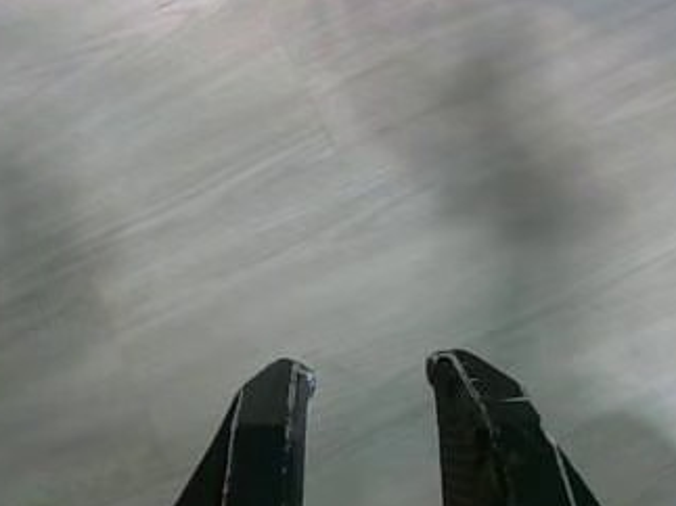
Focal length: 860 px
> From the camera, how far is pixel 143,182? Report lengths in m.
about 0.715 m
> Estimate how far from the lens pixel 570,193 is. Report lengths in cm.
about 69.6 cm
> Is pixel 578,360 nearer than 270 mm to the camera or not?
nope
